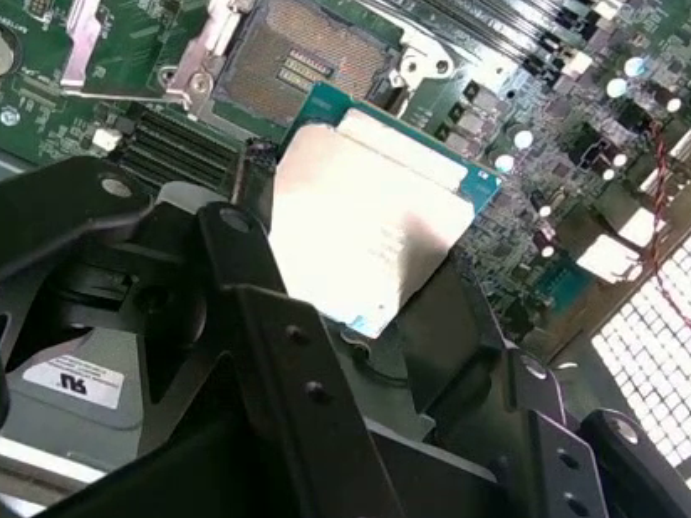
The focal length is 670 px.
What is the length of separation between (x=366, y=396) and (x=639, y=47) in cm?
18.0

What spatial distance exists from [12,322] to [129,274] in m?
0.021

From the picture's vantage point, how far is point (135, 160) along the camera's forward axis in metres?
0.277

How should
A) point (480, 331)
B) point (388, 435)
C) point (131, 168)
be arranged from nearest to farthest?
1. point (388, 435)
2. point (480, 331)
3. point (131, 168)

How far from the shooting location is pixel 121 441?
0.637ft

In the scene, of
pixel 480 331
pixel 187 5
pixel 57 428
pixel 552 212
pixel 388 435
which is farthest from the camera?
pixel 552 212

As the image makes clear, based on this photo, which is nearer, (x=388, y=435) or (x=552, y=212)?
(x=388, y=435)

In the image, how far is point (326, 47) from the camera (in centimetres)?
26.1

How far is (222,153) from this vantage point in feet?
0.919

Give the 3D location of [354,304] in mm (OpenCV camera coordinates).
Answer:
(2, 11, 164)

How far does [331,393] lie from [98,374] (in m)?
0.151

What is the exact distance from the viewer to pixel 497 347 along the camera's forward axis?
0.131 m

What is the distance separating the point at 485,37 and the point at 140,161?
149mm

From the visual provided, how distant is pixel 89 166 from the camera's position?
0.107 metres

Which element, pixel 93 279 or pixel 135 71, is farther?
pixel 135 71

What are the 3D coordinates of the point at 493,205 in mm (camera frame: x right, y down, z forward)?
(66, -24, 305)

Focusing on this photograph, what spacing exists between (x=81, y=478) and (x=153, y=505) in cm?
11.9

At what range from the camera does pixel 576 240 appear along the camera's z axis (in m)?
0.298

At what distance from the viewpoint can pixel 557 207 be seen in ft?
1.007

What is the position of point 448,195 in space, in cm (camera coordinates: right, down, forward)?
(2.2, -1.4, 14.8)

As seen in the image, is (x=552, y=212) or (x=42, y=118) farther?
(x=552, y=212)

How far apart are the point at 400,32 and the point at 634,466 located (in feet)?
0.640

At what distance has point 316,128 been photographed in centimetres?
13.8
